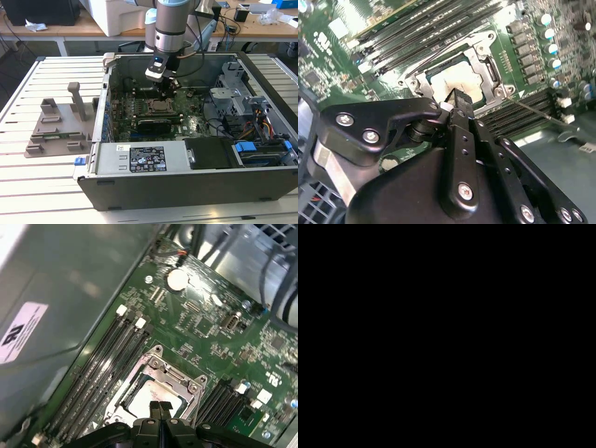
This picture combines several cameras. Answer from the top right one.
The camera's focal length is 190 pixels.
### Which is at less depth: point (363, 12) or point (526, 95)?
point (363, 12)

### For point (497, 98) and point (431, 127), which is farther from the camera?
point (497, 98)

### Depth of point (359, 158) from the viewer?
68 millimetres

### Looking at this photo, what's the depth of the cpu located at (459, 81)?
176 millimetres

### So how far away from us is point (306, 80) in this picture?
181 millimetres

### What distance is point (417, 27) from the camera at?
160 millimetres

